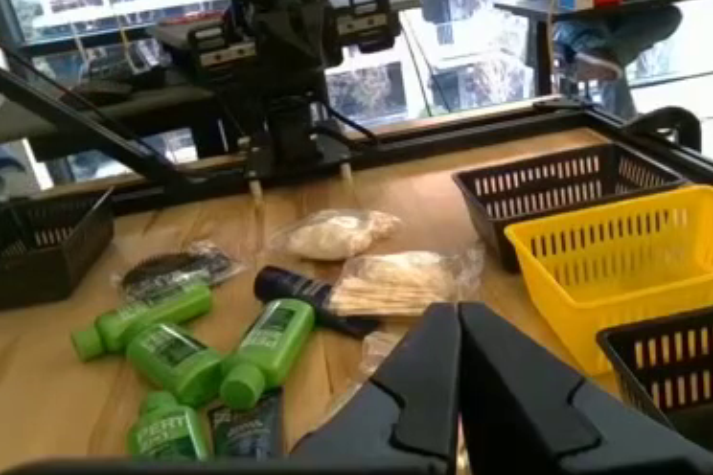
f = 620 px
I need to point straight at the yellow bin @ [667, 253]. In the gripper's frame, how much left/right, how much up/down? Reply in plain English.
To line the gripper up with the yellow bin @ [667, 253] in its own frame, it should move 17.5 centimetres to the right and 12.3 centimetres down.

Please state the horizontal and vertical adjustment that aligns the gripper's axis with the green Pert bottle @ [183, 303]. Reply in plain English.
To center the green Pert bottle @ [183, 303] on the tool axis, the gripper moves 17.6 centimetres to the left and 16.6 centimetres down.

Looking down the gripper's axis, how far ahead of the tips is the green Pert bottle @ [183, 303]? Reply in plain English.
The fingertips would come level with the green Pert bottle @ [183, 303] after a forward move of 31.0 centimetres.

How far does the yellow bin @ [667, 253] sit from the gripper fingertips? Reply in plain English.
The yellow bin @ [667, 253] sits 37.3 centimetres from the gripper's fingertips.

